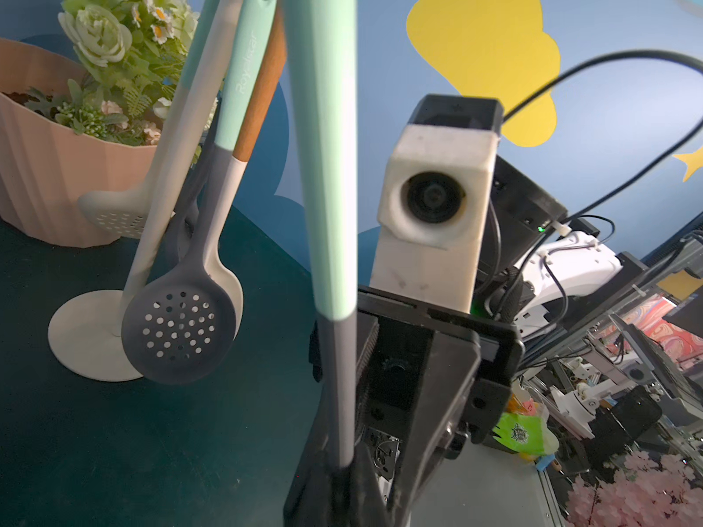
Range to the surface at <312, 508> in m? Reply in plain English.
I'd say 0.063 meters.
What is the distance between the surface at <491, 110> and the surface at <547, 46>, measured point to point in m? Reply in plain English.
My estimate is 0.613 meters.
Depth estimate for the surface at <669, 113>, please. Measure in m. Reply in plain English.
It's 0.586 meters away.
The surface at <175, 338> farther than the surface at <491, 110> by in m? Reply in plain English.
0.133 meters farther.
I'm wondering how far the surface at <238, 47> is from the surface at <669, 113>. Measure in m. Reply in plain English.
Approximately 0.762 meters.
